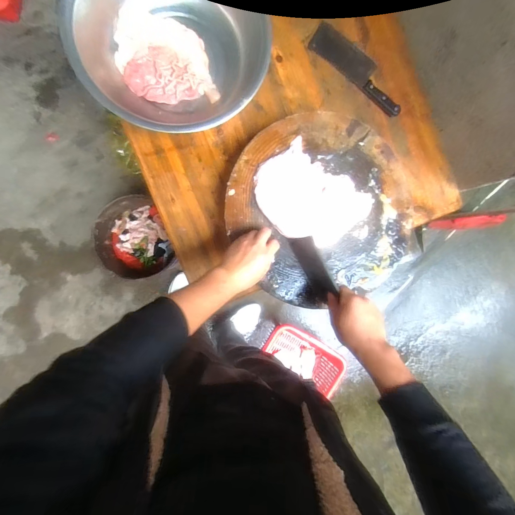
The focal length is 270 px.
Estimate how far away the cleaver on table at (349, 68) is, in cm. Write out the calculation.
Opposite edges: (313, 33), (400, 108)
True span ≈ 28.3 cm
Span in the image = sqrt((400 - 313)^2 + (108 - 33)^2) = 115 px
Distance = focal length * true span / span in the image = 270 * 28.3 / 115 = 66.4 cm
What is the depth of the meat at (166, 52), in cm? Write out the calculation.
Opposite edges: (114, 58), (208, 58)
True span ≈ 20.6 cm
Span in the image = 208 - 114 = 94 px
Distance = focal length * true span / span in the image = 270 * 20.6 / 94 = 59.2 cm
